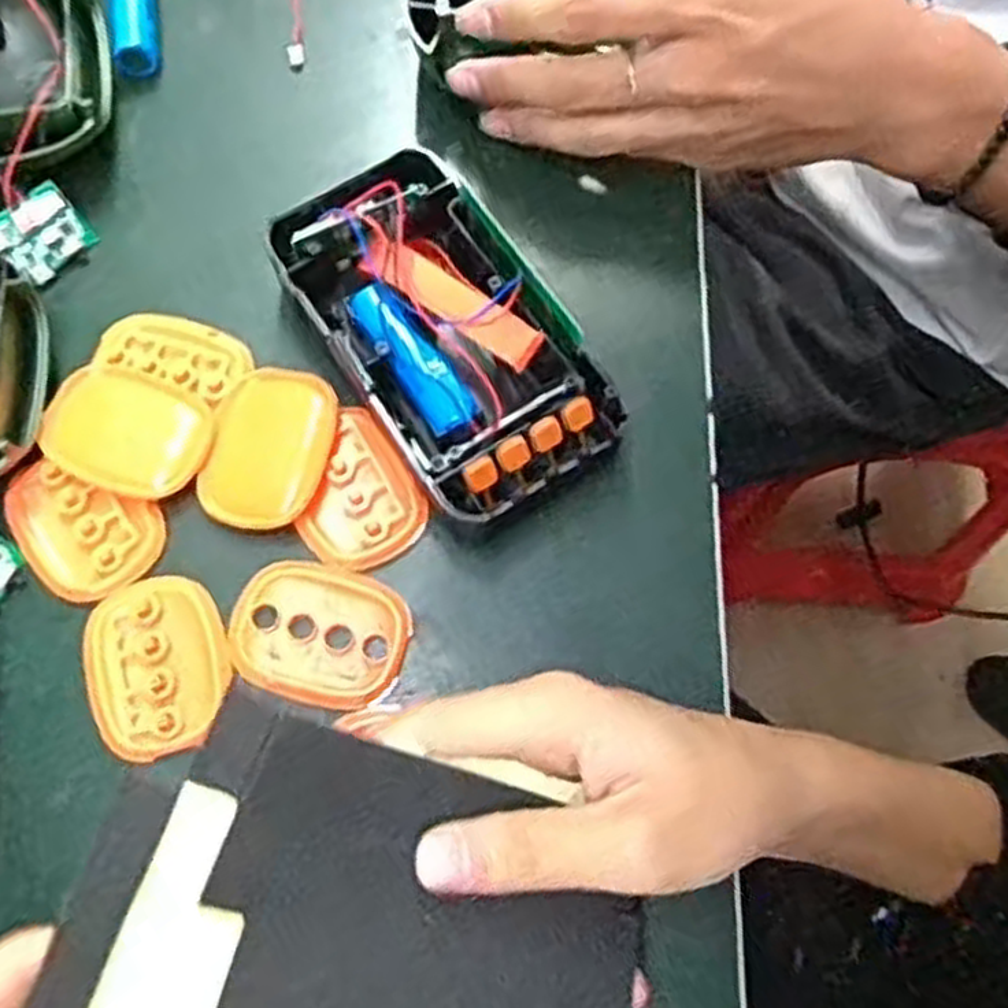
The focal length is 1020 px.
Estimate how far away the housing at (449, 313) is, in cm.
38.2
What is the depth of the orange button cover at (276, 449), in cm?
38.1
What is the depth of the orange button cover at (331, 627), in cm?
36.0
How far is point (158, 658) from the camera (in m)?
0.35
